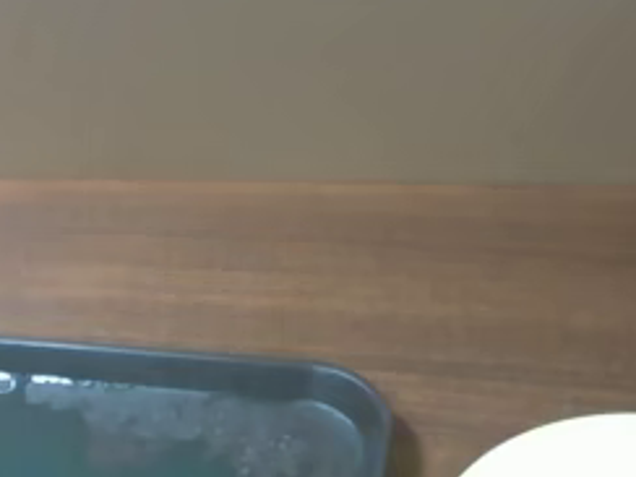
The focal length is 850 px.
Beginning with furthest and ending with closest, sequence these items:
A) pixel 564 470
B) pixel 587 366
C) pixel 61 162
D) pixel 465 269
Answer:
pixel 61 162, pixel 465 269, pixel 587 366, pixel 564 470

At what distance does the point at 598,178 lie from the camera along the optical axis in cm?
60.0

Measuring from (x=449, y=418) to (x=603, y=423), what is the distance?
3.06 inches

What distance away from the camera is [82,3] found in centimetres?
60.4

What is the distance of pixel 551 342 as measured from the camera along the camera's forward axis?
44.3 centimetres

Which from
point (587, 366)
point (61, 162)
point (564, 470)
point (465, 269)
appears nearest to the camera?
point (564, 470)

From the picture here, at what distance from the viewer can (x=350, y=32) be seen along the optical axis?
581 millimetres

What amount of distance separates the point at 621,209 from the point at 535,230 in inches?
2.64

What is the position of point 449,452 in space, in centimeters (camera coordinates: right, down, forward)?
(5.7, 9.3, 37.4)

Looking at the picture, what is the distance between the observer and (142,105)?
0.64 meters

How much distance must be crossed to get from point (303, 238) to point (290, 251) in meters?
0.02

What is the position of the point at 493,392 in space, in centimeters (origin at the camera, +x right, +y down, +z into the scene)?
(8.4, 7.3, 40.9)

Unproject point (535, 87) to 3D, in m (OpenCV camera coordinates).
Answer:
(0.149, -0.104, 0.576)

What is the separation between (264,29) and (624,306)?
30.2 cm

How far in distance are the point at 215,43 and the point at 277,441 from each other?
0.32 meters

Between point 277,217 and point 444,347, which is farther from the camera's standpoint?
point 277,217

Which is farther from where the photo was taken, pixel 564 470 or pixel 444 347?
pixel 444 347

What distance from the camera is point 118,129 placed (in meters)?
0.65

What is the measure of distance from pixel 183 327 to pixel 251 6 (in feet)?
0.78

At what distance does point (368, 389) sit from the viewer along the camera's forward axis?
38.9cm

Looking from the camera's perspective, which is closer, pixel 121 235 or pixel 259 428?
pixel 259 428

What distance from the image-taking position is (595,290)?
19.03 inches

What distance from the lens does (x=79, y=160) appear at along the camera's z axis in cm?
66.9
